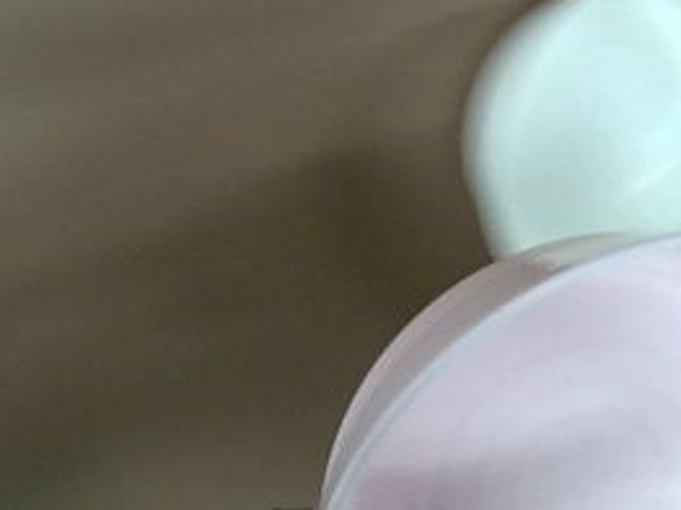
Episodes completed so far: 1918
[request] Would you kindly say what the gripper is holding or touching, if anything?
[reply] Nothing that can be clearly seen
[request] What's the depth of the spot at (664, 104) in this frame? (in m)
[reply] In camera coordinates, the spot at (664, 104) has a depth of 0.335 meters.
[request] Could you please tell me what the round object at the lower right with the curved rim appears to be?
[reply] It appears to be a bowl or a similar round dish.
[request] Pick the farther one: the surface at (247, 485) or the surface at (110, 42).
[reply] Ranking the surface at (247, 485) and the surface at (110, 42) by depth, the farther comes out as the surface at (247, 485).
[request] Now find how far the surface at (110, 42) is from the spot at (664, 104). (in m)
[reply] Taking depth into account, the spot at (664, 104) and the surface at (110, 42) are 0.183 meters apart.
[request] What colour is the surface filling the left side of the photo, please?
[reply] The surface on the left is brown.
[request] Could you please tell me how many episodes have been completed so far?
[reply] So far, 1918 episodes have been completed.
